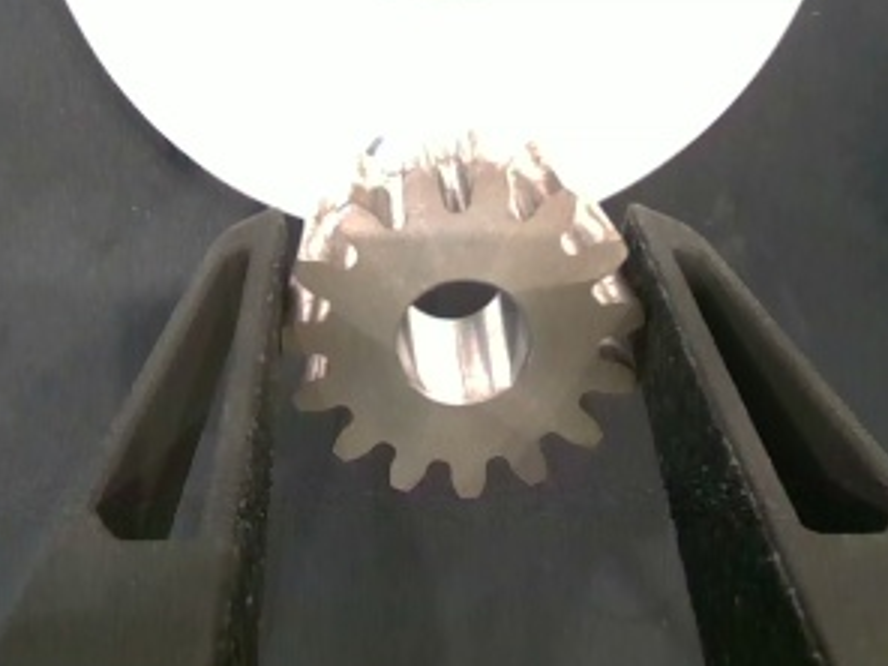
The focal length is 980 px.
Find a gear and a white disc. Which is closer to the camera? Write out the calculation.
Gear: at (463, 325), depth ≈ 12.2 cm
White disc: at (592, 55), depth ≈ 17.0 cm
Comparison: 12.2 < 17.0
Closer to the camera: gear
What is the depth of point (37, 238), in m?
0.190
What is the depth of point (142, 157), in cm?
18.5
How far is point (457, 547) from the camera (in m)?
0.203
